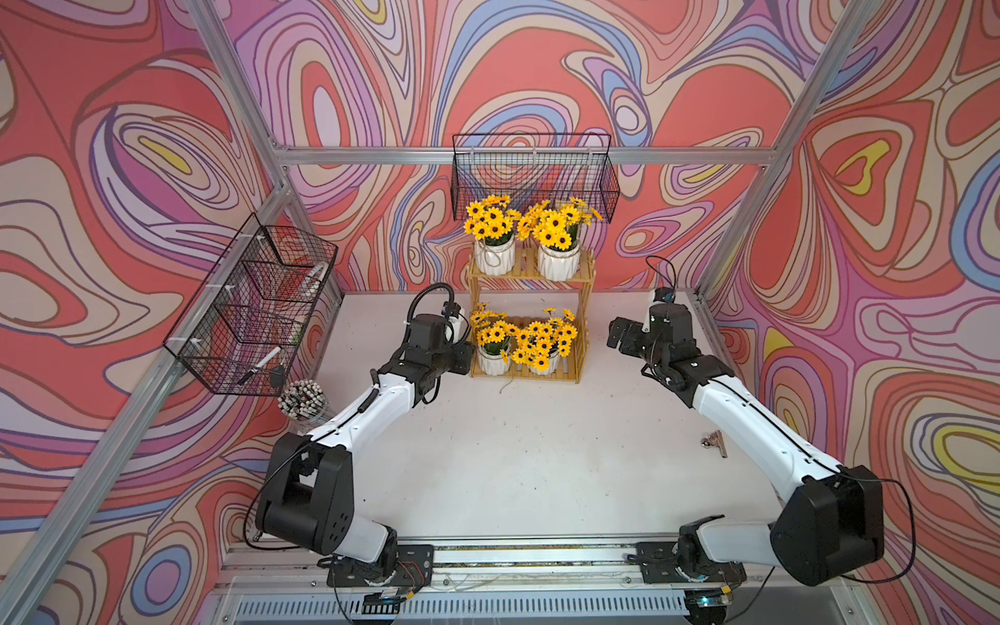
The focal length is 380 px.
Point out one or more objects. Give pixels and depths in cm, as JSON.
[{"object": "wooden two-tier shelf", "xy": [525, 324], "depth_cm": 89.9}, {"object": "clear cup of pencils", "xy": [303, 401], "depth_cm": 77.1}]
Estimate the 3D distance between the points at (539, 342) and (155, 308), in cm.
69.5
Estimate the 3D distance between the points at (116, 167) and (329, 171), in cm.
45.2
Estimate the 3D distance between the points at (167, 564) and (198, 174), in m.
0.677
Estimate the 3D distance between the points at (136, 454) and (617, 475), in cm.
85.3
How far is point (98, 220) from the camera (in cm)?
52.5
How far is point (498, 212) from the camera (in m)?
0.768
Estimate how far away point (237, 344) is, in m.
0.752
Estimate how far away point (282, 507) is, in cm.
43.9
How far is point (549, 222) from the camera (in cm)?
72.5
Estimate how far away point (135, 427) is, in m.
0.546
